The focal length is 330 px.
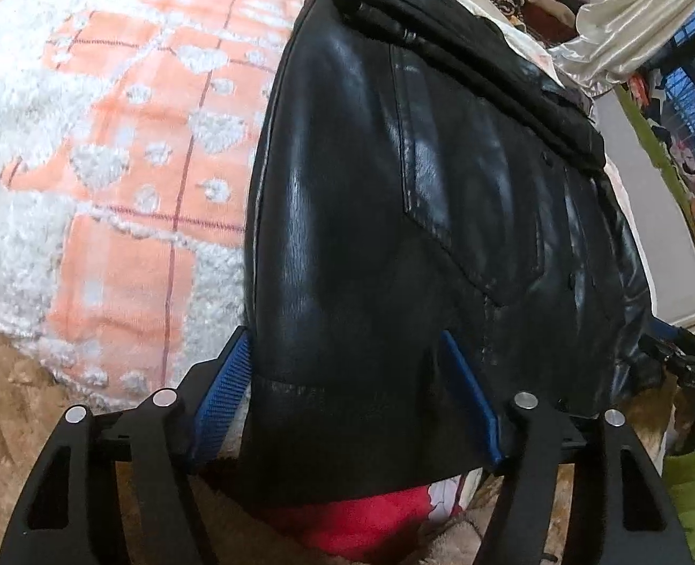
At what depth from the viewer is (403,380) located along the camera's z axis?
0.117 meters

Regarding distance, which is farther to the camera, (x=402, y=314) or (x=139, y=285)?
(x=402, y=314)

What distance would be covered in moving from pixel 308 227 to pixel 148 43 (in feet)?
0.371

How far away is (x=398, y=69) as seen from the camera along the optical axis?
15.6 cm

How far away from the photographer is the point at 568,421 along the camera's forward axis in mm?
64

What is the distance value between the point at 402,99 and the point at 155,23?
13.2cm

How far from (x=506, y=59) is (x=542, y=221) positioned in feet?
0.757

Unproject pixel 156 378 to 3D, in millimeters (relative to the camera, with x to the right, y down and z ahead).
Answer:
(-60, 32, 89)

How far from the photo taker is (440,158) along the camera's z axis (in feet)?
0.495

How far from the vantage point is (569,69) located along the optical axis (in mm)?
1293

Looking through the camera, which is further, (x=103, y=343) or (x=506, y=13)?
(x=506, y=13)

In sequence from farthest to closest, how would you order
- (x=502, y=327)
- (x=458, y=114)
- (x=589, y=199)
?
(x=589, y=199), (x=458, y=114), (x=502, y=327)

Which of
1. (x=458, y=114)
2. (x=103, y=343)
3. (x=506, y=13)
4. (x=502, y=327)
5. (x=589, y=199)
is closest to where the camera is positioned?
(x=103, y=343)

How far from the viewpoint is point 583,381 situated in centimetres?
19.2

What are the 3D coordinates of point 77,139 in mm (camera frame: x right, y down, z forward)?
(-93, -47, 77)

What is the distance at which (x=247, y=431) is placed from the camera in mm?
91

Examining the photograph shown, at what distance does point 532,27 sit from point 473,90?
72.13 inches

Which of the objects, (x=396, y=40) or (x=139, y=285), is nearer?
(x=139, y=285)

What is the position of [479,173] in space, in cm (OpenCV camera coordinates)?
(7.3, -5.9, 16.5)

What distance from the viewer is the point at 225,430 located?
0.257 ft

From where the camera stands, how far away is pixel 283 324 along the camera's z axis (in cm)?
10.1

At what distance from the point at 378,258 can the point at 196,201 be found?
0.069 metres

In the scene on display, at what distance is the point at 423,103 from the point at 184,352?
0.536 feet
